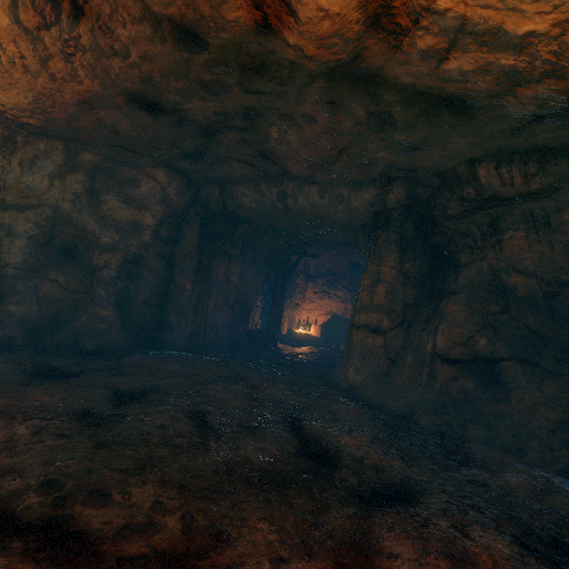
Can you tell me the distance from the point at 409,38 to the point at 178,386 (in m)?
6.58

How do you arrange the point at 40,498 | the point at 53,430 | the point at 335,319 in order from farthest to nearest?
the point at 335,319 → the point at 53,430 → the point at 40,498

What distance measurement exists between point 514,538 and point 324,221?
8.24 meters

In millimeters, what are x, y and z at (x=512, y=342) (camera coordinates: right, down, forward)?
(4591, 1140, 7083)

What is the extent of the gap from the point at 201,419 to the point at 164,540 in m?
2.51

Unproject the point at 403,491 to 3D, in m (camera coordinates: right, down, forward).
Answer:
(1.38, 2.40, 4.21)

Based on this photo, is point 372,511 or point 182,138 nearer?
point 372,511

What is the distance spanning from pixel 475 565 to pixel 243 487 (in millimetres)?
2081

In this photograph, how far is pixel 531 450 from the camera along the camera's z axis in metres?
5.79

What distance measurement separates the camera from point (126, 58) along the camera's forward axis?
188 inches

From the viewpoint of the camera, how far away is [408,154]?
22.1ft

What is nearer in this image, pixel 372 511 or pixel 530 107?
pixel 372 511

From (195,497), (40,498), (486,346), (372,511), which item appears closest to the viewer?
(40,498)

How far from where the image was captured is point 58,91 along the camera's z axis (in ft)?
17.8

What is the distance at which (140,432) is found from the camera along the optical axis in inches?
168

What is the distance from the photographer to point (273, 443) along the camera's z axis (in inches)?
193

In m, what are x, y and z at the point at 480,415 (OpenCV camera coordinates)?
(3.90, 2.58, 7.08)

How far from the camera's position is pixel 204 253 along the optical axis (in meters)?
11.4

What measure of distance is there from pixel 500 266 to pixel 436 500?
5.38 meters

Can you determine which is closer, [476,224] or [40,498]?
[40,498]

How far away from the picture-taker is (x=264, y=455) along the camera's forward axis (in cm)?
447

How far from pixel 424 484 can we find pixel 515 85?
479 cm

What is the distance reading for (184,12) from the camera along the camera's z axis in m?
3.56
